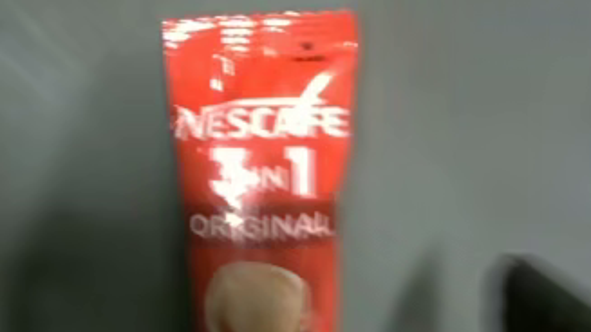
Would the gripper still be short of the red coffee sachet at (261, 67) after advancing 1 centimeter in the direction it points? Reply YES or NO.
YES
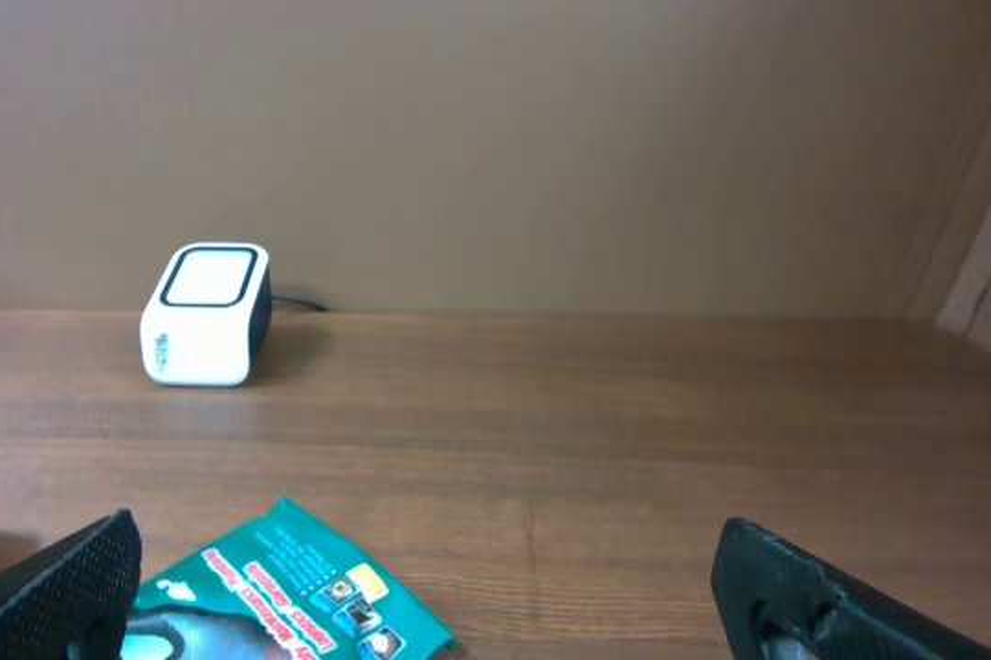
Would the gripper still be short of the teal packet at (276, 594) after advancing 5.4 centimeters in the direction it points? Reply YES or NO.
YES
